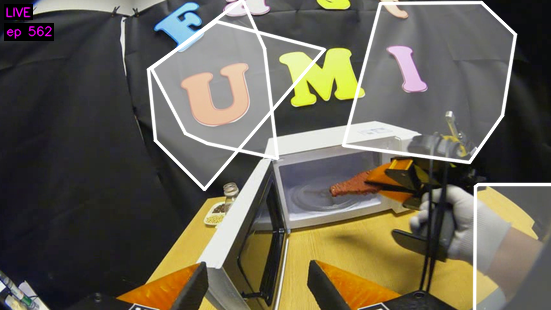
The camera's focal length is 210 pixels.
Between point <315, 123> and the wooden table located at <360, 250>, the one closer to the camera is the wooden table located at <360, 250>.
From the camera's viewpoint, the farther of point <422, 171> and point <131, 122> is point <131, 122>.
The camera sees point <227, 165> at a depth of 893 mm.
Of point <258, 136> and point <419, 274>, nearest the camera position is point <419, 274>.
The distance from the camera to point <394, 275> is 288 mm.
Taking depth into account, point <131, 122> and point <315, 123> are 816 mm apart.
